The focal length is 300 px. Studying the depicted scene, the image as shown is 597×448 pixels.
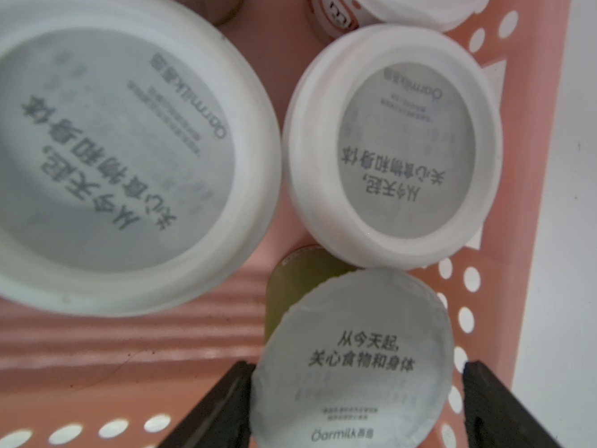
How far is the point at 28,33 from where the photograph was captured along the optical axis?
0.069 meters

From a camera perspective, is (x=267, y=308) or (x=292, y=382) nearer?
(x=292, y=382)

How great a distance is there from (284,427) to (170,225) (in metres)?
0.058

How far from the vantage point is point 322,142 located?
81 mm

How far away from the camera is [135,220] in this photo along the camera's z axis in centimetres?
8.0

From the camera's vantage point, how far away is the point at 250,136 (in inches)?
3.08

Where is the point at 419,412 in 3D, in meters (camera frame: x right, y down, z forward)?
(0.038, 0.055, 0.092)

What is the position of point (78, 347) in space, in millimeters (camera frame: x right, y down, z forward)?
(-92, 49, 151)

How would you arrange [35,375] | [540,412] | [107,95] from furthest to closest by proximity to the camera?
1. [540,412]
2. [35,375]
3. [107,95]

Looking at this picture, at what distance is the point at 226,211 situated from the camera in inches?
3.20

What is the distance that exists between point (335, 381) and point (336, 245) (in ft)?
0.116

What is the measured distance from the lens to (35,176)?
75mm

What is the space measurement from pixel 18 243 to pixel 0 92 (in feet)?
0.094

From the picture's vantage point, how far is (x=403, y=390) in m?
0.090

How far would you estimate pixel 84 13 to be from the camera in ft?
0.229

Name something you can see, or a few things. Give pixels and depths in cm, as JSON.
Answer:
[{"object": "pink basket", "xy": [60, 441], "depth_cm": 15.5}, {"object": "foil-lidded cup", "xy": [354, 349], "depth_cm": 8.6}]

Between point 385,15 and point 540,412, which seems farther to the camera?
point 540,412

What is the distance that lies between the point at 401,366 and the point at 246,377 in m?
0.045
